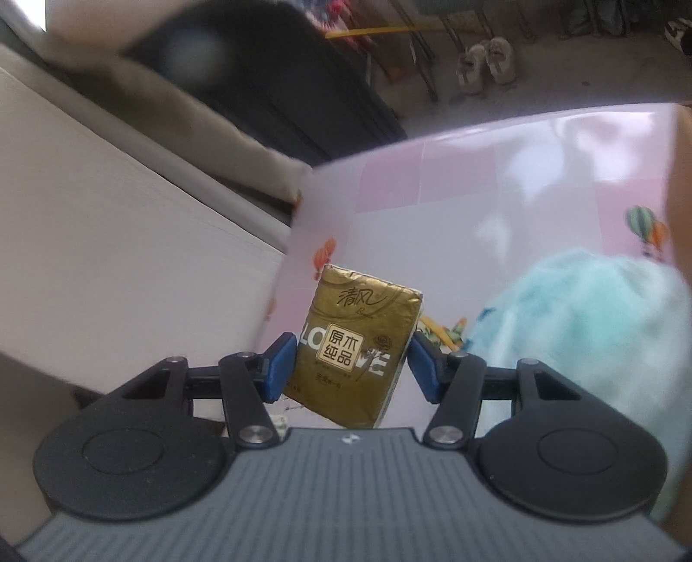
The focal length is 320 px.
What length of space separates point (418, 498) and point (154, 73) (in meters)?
0.521

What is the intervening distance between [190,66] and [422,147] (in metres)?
0.392

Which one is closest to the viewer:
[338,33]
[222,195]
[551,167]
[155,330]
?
[551,167]

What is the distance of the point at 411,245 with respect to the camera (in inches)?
15.50

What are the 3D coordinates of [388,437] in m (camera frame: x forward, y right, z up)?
(0.058, 0.007, -0.034)

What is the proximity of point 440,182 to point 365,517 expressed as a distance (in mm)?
407

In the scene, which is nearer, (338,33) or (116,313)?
(116,313)

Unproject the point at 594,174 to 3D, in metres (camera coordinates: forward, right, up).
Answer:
(0.259, 0.258, 0.100)

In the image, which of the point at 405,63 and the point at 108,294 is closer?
the point at 108,294

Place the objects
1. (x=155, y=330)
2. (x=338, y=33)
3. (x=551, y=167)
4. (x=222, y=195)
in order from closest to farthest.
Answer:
(x=551, y=167)
(x=155, y=330)
(x=222, y=195)
(x=338, y=33)

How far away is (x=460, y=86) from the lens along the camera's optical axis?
946 millimetres

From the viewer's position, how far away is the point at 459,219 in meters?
0.362

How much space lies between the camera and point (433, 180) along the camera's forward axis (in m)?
0.407

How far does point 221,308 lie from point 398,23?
126.2 cm

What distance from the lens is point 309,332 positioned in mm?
119

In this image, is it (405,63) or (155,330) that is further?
(405,63)

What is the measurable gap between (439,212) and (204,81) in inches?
16.80

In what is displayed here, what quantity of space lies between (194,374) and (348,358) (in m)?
0.055

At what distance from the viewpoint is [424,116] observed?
1.076m

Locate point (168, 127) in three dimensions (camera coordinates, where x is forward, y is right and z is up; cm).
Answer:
(35.5, -25.7, 19.4)

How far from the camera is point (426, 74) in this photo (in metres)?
1.151

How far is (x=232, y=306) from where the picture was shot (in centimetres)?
44.7

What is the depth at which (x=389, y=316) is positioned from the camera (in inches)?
4.42
